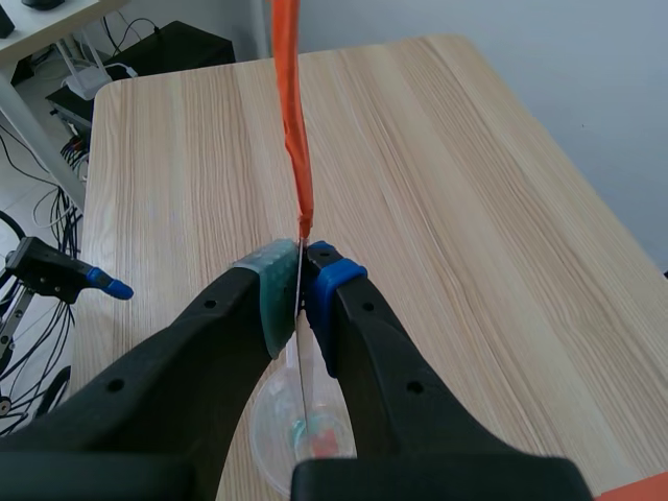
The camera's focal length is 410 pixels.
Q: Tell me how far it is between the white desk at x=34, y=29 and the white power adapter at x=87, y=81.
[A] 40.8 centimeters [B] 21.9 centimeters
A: [A]
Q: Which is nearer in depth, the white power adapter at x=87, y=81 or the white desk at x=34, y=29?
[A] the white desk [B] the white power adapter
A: [A]
